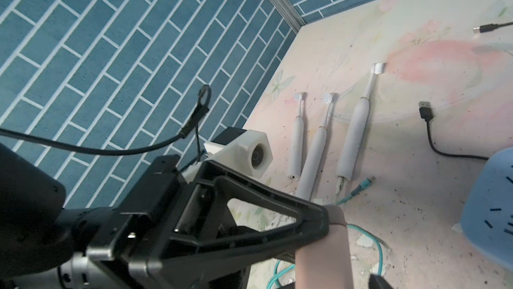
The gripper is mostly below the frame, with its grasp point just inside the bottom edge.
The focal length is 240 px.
Say whether the white electric toothbrush at <359, 117> is less than 60 centimetres from the pincer tips.

yes

